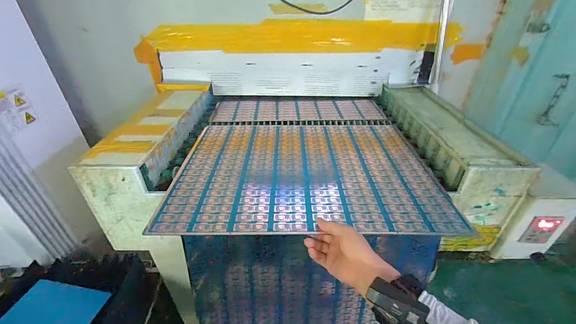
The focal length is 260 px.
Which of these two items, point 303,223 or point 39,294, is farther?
point 39,294

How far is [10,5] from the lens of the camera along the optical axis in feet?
2.357

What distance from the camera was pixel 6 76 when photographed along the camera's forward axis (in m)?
0.693

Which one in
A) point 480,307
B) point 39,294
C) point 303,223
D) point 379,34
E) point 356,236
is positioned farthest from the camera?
point 379,34

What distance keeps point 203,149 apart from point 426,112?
738 mm

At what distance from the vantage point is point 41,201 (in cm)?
78.0

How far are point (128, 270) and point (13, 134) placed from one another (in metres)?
0.484

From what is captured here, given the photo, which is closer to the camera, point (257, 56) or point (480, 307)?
point (480, 307)

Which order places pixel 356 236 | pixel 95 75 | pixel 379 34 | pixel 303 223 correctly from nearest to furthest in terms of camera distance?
pixel 356 236 < pixel 303 223 < pixel 379 34 < pixel 95 75

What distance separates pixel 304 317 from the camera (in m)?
0.727

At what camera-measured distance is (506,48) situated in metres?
1.209

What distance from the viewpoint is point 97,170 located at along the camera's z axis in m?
0.541

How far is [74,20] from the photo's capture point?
38.59 inches

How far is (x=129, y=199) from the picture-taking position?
23.22 inches

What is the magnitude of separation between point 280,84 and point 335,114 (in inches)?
11.49

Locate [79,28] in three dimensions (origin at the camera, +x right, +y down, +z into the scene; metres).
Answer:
(-0.806, -0.514, 0.996)

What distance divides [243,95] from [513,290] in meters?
1.095

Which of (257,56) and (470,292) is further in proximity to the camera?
(257,56)

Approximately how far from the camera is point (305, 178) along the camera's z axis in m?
0.605

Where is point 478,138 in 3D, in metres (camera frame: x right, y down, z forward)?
(0.523, -0.065, 0.707)

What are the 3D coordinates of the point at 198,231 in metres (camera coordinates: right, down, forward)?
(-0.165, 0.128, 0.476)

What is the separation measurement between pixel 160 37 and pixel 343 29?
69.4 centimetres

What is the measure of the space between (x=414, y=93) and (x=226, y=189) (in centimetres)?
84.7
